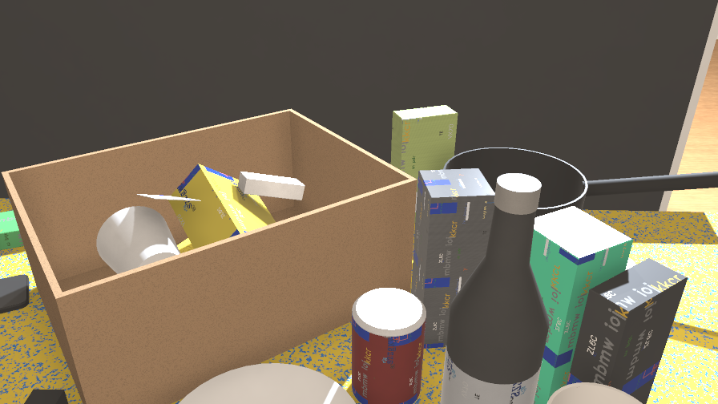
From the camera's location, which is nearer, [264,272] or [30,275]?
[264,272]

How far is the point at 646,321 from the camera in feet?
1.694

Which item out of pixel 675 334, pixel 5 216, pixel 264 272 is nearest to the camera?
pixel 264 272

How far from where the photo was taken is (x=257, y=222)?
2.456 ft

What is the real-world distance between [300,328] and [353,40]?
604 millimetres

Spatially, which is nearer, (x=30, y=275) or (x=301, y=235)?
(x=301, y=235)

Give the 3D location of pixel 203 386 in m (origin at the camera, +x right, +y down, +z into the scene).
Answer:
(-0.161, 0.191, 0.617)

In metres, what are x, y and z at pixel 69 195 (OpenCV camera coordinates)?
(-0.374, -0.008, 0.770)

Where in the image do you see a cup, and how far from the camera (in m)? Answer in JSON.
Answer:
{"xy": [135, 239], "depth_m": 0.683}

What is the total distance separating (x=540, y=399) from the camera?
604mm

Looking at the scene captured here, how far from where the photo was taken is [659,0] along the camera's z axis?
1051mm

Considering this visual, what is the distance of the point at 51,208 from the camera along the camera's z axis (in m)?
0.763

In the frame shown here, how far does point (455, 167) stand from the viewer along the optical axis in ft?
2.994

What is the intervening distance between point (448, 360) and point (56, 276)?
579mm

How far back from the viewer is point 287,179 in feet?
2.631

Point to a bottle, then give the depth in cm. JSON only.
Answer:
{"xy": [499, 309], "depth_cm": 43.0}

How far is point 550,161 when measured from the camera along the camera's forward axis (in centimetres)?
90.9

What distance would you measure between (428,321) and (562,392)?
0.193 m

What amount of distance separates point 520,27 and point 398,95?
252 mm

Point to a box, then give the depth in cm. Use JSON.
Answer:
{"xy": [271, 186], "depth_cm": 77.6}
